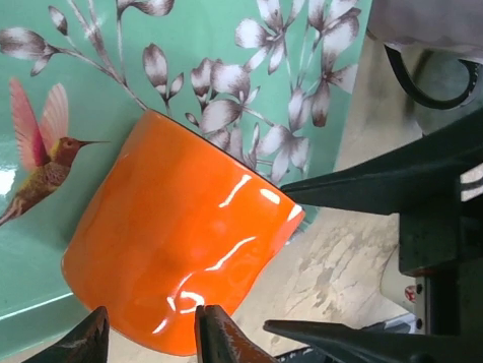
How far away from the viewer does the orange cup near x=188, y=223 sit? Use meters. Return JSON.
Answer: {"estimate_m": 0.169}
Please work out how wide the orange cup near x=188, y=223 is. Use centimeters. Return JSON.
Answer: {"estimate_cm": 7.9}
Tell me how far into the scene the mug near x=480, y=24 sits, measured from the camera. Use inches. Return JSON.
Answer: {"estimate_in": 9.2}
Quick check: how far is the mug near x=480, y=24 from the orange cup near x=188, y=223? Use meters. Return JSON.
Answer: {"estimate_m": 0.204}
